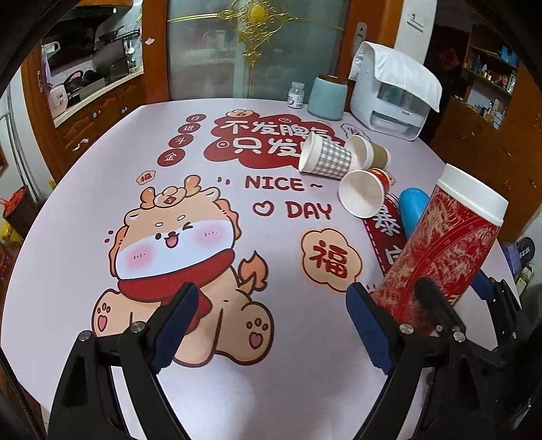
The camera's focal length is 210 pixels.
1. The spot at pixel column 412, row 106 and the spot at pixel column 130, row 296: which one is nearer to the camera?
The spot at pixel column 130, row 296, I think.
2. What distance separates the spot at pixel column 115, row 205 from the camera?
Somewhere near 268 mm.
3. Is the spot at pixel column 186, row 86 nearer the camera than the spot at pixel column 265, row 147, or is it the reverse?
The spot at pixel column 265, row 147 is nearer.
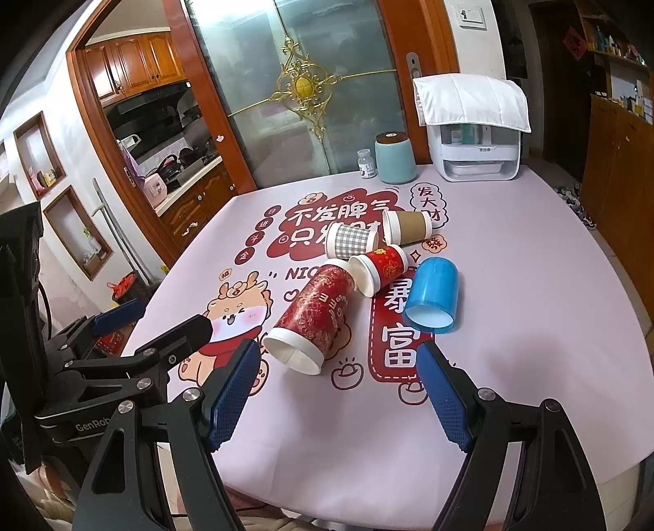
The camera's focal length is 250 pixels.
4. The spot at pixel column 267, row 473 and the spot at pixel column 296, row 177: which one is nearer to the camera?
The spot at pixel column 267, row 473, I think.
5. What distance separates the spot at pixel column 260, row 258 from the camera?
Somewhere near 579 mm.
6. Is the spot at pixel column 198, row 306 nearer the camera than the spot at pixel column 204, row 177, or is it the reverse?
The spot at pixel column 198, row 306 is nearer.
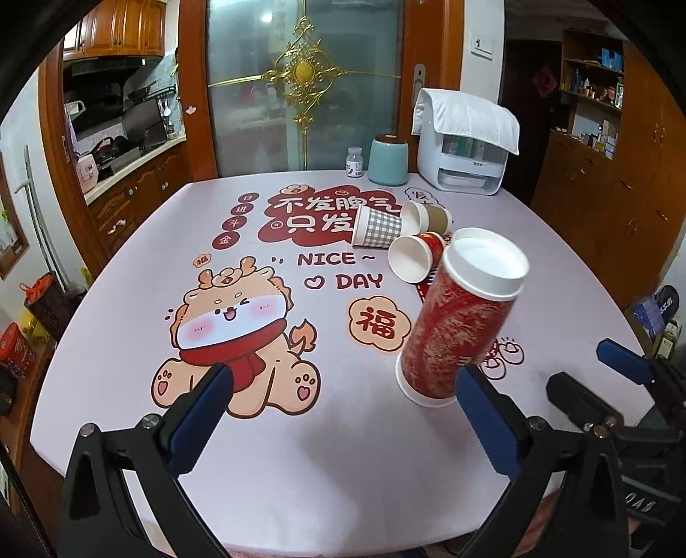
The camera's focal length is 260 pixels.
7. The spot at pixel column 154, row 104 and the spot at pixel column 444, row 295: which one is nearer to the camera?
The spot at pixel column 444, row 295, I think.
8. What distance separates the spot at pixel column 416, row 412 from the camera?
Somewhere near 251 mm.
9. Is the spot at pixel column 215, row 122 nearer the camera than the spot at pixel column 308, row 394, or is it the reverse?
The spot at pixel column 308, row 394 is nearer.
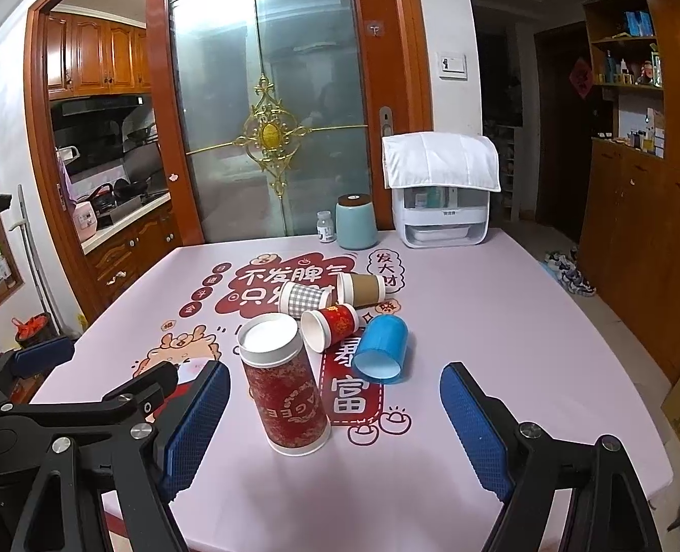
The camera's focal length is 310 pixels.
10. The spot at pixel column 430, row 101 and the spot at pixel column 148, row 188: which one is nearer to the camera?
The spot at pixel column 430, row 101, I think.
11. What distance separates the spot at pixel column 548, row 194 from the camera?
Somewhere near 2847 mm.
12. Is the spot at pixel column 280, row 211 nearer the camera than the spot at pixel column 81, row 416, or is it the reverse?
The spot at pixel column 81, row 416 is nearer.
